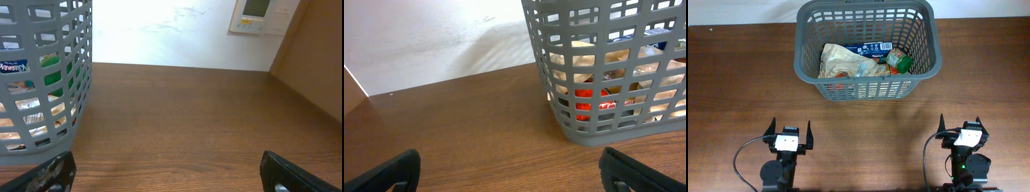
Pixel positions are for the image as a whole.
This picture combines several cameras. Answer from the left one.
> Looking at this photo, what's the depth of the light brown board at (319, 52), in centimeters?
About 54 cm.
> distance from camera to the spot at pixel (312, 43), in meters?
Depth: 0.57 m.
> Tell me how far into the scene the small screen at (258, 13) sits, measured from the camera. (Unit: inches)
Looks like 23 in.
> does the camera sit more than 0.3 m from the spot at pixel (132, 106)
yes
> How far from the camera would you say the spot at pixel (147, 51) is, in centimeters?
Looks like 59 cm.
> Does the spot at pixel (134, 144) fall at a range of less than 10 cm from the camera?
no
